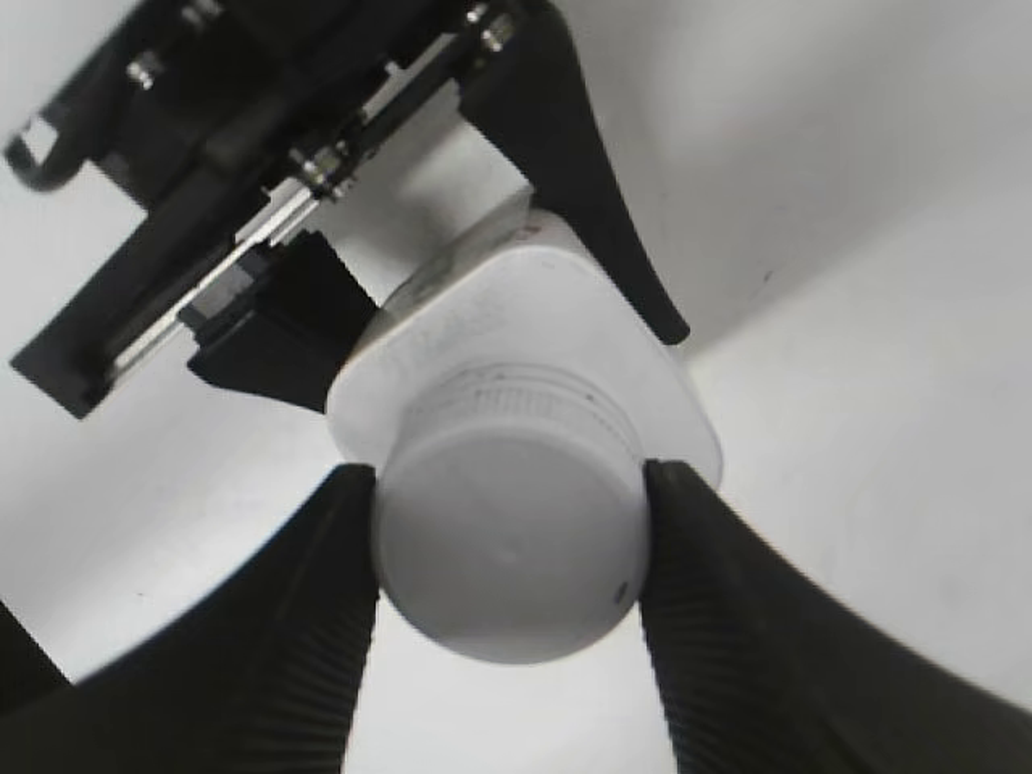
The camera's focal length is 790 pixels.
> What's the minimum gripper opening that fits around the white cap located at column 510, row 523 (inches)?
Something like 1.4 inches.
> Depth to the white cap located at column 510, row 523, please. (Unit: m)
I'd say 0.107 metres.
